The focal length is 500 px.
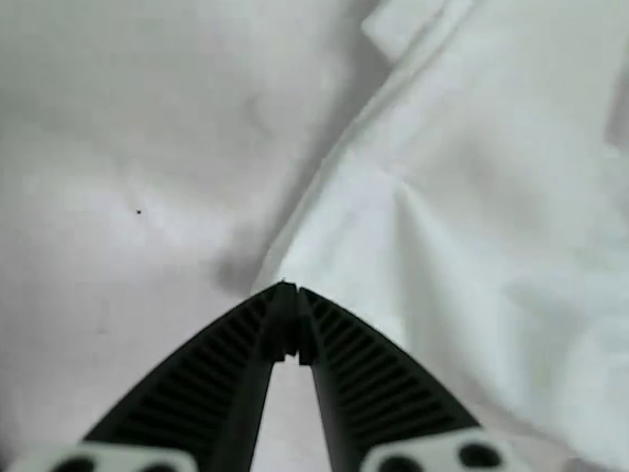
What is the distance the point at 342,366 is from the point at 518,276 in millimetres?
74

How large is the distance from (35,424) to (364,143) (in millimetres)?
173

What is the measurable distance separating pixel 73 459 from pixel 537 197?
122mm

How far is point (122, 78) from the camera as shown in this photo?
124mm

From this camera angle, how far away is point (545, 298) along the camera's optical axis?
0.502 ft

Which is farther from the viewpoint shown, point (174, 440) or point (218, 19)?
point (218, 19)

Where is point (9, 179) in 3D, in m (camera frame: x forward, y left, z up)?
(0.141, 0.086, 0.016)

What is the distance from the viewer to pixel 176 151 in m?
0.14

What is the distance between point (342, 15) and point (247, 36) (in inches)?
0.90

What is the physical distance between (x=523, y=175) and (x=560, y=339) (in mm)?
60

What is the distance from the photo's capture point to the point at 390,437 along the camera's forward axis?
3.31 inches

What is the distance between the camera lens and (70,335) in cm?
17.3

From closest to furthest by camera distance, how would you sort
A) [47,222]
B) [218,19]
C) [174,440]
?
1. [174,440]
2. [218,19]
3. [47,222]

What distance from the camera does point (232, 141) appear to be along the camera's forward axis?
0.436 feet

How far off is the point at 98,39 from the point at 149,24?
1.3 centimetres

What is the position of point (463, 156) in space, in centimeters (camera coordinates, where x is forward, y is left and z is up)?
(13.0, -3.9, 2.1)

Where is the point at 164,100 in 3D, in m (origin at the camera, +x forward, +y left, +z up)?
(0.127, 0.038, 0.035)

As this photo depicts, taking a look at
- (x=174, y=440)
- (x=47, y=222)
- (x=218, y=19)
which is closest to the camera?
(x=174, y=440)

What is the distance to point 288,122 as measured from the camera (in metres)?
0.13

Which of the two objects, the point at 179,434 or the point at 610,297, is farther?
the point at 610,297

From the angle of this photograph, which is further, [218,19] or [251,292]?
[251,292]

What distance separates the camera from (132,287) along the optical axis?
162 mm

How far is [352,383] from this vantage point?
9.7 cm
